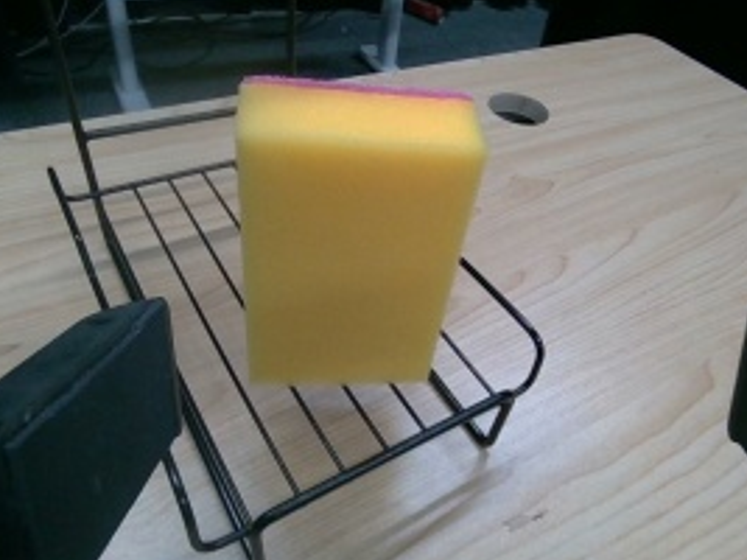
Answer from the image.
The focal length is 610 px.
the yellow rectangular foam sponge seen at (359, 155) span across: 6.6cm
the rack seen at (283, 441)–the yellow rectangular foam sponge seen at (359, 155) distance: 14.0cm
the yellow rectangular foam sponge seen at (359, 155) or the rack seen at (283, 441) in front: the yellow rectangular foam sponge
